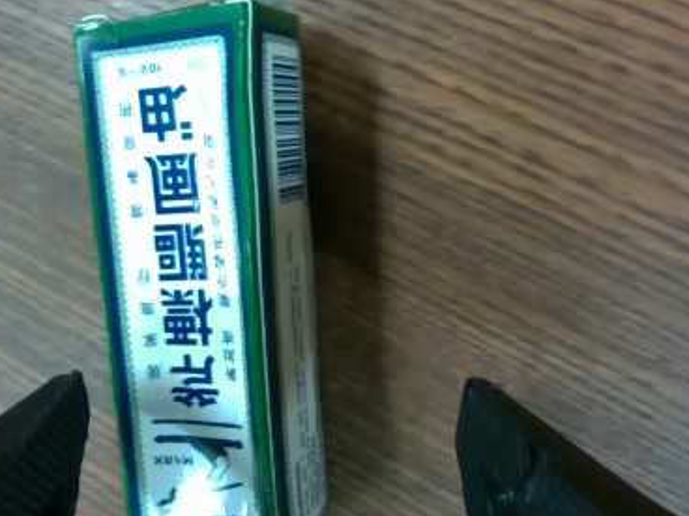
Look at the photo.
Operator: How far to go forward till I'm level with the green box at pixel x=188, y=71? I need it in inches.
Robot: 0.7
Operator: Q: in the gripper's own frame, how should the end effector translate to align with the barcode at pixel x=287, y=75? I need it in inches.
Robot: right by 0.1; up by 1.8
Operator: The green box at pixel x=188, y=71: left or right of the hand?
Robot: left
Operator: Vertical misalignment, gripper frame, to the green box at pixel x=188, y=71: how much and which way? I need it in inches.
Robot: up by 1.9
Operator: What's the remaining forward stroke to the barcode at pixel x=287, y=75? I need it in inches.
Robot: 1.1
